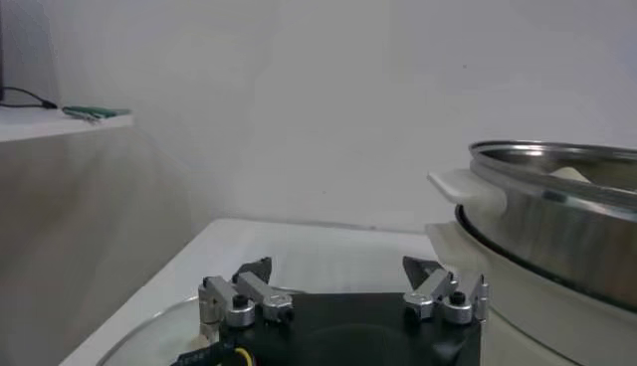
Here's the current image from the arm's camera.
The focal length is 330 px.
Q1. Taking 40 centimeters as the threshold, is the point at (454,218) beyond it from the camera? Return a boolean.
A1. True

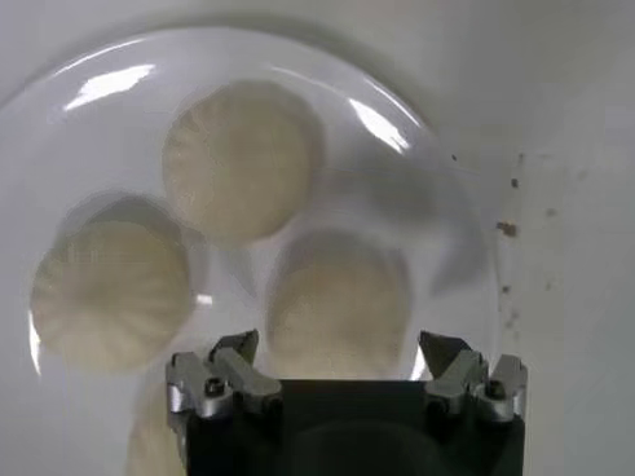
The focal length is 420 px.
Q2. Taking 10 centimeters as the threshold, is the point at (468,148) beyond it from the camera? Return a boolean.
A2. True

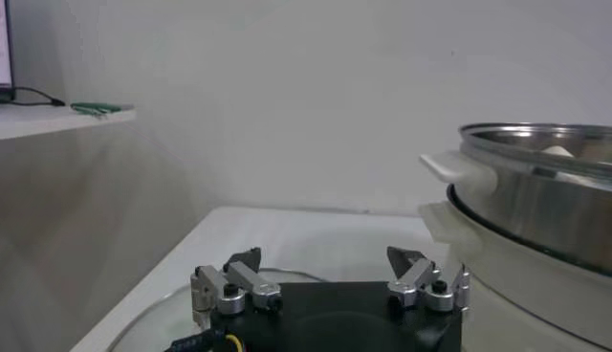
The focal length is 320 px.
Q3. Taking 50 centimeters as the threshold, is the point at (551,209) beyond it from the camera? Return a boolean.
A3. False

